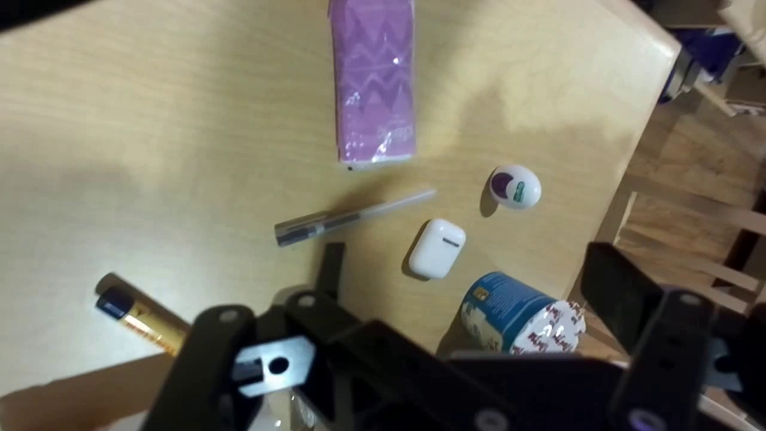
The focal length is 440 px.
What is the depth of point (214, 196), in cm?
28.9
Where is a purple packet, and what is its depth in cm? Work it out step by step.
Pixel: (376, 84)
Edge pixels: (334, 84), (413, 84)
Span in the image = 413 - 334 = 79 px
True span ≈ 5.5 cm
Distance = focal length * true span / span in the image = 440 * 5.5 / 79 = 30.6 cm
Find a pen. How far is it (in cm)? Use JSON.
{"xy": [353, 219], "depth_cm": 34.0}
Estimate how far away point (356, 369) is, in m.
0.09
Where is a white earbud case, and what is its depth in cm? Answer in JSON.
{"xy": [437, 248], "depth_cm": 37.8}
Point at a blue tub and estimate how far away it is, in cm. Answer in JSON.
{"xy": [508, 311], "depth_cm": 39.0}
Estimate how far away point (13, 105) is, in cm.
22.5
